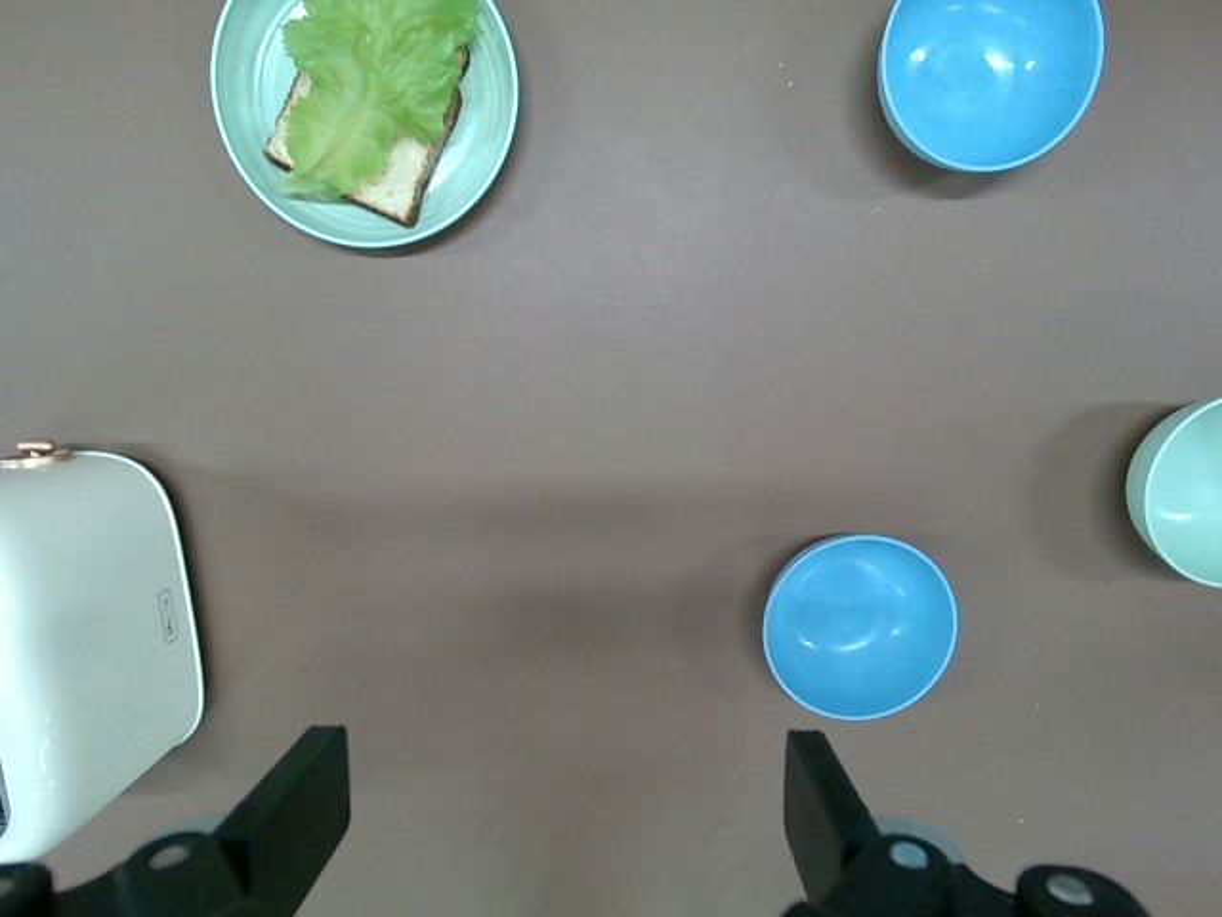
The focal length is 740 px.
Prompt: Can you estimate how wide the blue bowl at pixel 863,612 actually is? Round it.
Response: 5 in

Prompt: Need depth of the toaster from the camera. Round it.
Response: 18 in

